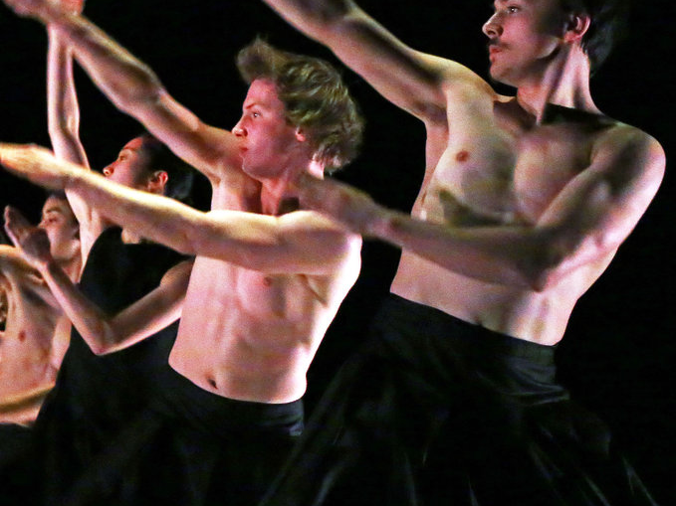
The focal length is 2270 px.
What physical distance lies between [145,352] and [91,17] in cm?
305

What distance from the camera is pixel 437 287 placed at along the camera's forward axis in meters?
2.76

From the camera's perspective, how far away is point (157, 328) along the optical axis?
149 inches

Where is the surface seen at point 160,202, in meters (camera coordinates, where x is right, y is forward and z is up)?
(-0.23, 2.93, 0.07)

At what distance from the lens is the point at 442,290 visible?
9.06 feet

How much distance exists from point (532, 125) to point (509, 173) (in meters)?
0.07

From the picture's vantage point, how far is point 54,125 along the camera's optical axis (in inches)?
168

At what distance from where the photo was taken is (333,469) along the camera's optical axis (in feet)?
8.94

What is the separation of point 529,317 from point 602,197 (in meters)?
0.18

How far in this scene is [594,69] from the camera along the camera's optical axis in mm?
2997

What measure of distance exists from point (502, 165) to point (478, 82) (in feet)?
0.42

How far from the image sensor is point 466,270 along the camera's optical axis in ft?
8.52

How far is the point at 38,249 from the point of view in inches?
129

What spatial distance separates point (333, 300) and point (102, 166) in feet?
13.0

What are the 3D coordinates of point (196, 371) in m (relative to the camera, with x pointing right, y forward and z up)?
(-0.22, 3.54, -0.19)

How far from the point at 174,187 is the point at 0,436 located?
63cm

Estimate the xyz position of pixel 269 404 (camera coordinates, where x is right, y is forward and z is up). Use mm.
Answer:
(-107, 3539, -236)

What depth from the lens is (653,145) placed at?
2775 mm
